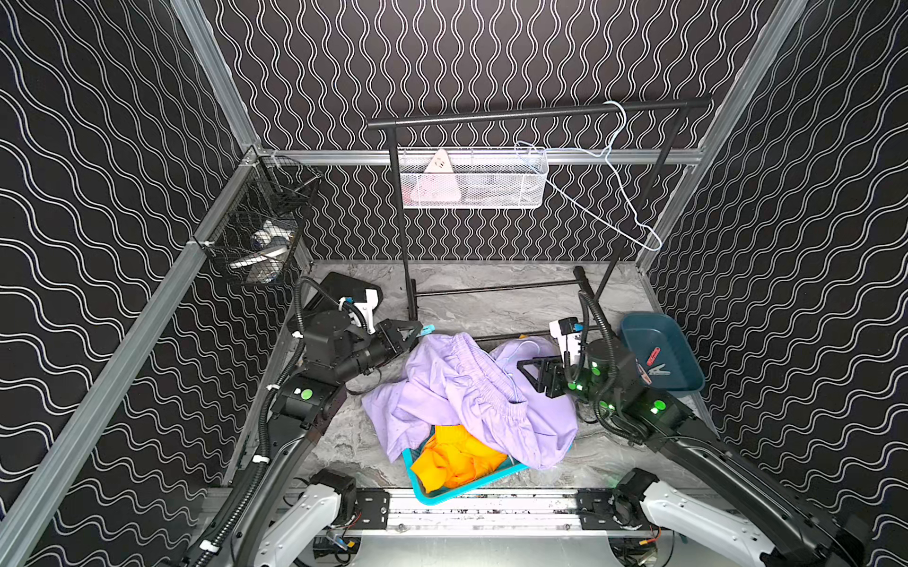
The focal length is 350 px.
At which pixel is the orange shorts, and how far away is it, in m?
(452, 456), 0.785 m
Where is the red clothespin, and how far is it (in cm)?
(655, 352), 97.7 cm
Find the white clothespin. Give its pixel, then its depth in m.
(657, 370), 0.959 m
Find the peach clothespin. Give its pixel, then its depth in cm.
(644, 376), 94.3 cm
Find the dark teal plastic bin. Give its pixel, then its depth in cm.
(643, 333), 105.4 cm
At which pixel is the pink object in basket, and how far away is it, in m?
(438, 183), 0.882 m
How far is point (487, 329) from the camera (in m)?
1.065
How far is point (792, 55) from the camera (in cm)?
71.1
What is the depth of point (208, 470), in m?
0.780
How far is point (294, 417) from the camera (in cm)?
48.5
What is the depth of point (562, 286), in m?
1.164
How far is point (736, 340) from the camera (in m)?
0.830
